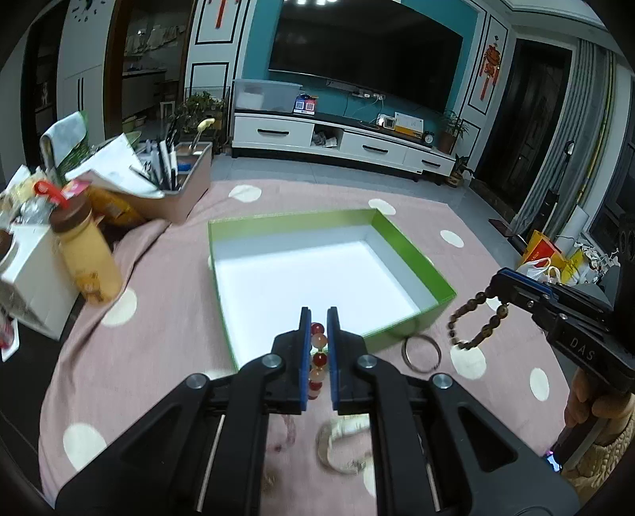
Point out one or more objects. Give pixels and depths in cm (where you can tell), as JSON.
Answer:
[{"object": "pink dotted tablecloth", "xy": [166, 278], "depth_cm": 29.6}, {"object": "red-and-peach bead bracelet", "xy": [318, 359]}]

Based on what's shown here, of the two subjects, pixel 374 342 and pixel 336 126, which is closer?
pixel 374 342

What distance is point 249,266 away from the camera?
1.134 ft

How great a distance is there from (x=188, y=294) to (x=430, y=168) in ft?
7.582

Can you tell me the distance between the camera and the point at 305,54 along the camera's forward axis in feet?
4.778

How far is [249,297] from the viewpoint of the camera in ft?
1.001

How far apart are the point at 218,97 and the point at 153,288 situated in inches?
77.16

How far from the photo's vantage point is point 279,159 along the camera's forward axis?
184.0 centimetres

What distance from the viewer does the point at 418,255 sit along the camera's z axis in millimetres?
334

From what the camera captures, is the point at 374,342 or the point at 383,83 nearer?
the point at 374,342

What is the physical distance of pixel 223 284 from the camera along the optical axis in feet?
1.018

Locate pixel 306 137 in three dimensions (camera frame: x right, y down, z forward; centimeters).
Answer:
(-8.6, -86.2, 171.4)

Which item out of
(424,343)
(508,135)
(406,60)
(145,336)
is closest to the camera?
(145,336)

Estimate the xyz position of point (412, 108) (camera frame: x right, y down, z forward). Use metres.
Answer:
(0.901, -1.351, 1.903)

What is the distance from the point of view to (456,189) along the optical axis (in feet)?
7.679

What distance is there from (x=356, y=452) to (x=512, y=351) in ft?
1.086

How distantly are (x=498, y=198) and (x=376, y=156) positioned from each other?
1574mm

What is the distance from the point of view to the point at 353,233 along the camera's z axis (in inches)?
16.61
